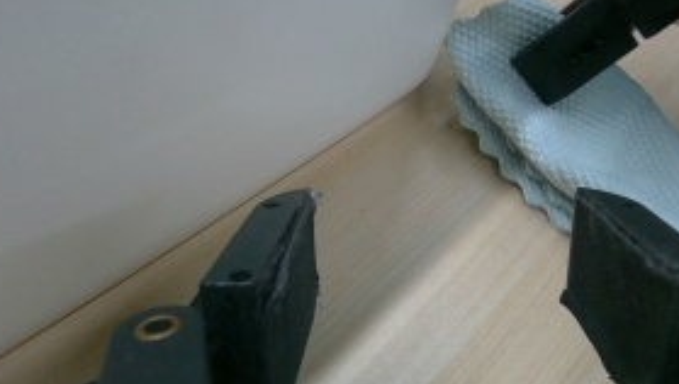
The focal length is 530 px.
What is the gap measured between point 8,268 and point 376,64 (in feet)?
0.397

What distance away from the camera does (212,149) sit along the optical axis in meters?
0.150

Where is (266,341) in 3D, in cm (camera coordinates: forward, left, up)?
(7.1, 0.9, -2.0)

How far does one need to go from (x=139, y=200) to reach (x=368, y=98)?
0.090m

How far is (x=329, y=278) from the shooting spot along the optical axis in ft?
0.555

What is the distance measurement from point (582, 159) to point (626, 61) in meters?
0.113

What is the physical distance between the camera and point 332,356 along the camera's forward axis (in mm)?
153

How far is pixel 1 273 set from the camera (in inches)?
4.93

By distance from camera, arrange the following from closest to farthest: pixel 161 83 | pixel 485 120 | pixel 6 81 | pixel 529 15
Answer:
1. pixel 6 81
2. pixel 161 83
3. pixel 529 15
4. pixel 485 120

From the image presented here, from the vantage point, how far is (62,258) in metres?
0.136

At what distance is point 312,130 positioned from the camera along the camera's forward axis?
0.182 meters

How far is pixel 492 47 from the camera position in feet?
0.661

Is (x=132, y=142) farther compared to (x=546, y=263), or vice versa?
(x=546, y=263)

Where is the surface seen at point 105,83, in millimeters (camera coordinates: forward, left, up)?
(112, 47, 22)

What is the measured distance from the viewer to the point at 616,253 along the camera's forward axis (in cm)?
7.9

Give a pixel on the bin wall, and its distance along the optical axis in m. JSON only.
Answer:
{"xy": [132, 57], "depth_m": 0.112}

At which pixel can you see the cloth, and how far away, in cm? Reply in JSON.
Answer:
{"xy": [619, 142], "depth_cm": 20.0}

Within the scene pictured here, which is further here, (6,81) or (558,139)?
(558,139)

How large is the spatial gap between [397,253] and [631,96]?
0.118m
